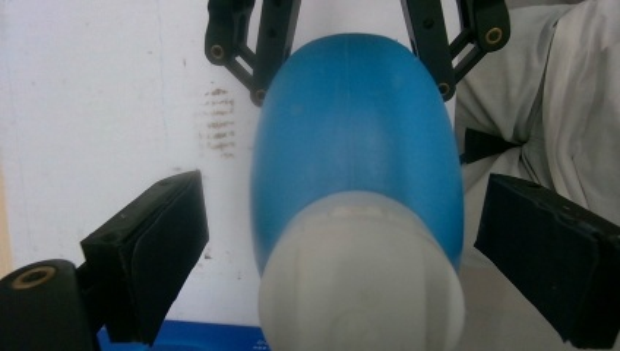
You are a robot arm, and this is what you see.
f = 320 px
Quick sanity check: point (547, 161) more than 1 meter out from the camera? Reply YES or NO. NO
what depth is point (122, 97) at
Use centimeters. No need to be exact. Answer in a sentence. The depth of point (122, 97) is 34 centimeters.
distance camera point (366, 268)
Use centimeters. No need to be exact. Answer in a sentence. Seen from the camera, point (366, 268) lies at a depth of 4 centimeters.
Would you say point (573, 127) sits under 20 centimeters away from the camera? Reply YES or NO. NO
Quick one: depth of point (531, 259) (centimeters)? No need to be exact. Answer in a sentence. Along the camera's viewing axis, point (531, 259) is 9 centimeters out.
